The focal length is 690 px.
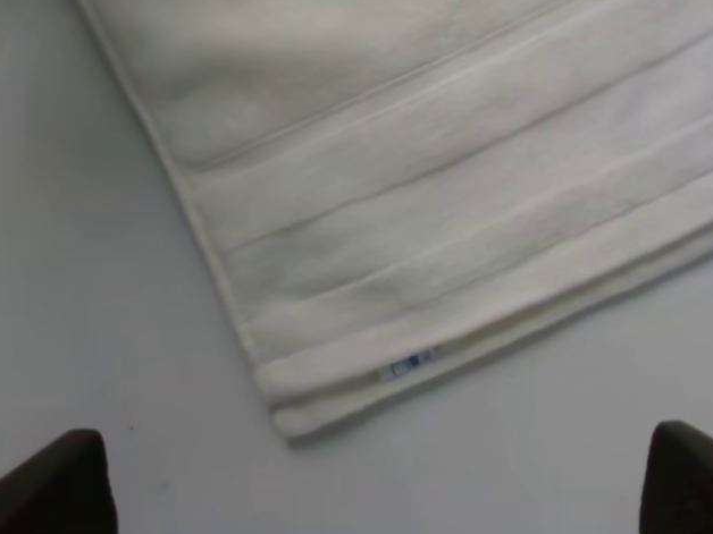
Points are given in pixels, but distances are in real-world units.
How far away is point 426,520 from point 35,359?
0.544 feet

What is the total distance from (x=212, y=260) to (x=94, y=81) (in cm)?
8.6

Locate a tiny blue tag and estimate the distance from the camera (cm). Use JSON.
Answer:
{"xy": [409, 363], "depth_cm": 26.7}

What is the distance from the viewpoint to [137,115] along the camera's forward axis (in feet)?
0.909

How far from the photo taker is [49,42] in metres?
0.280

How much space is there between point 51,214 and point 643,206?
23.1cm

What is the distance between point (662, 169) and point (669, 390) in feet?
0.276

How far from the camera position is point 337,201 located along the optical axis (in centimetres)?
27.1

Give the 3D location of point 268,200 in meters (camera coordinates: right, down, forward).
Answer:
(-0.035, -0.026, 0.272)

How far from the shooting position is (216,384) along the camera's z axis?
0.272 metres

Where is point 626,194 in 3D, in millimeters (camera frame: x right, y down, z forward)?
(103, -28, 266)

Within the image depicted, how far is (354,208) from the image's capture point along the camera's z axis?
10.66 inches

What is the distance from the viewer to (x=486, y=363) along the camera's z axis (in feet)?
0.877

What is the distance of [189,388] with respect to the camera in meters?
0.273

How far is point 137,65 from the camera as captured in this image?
277 millimetres
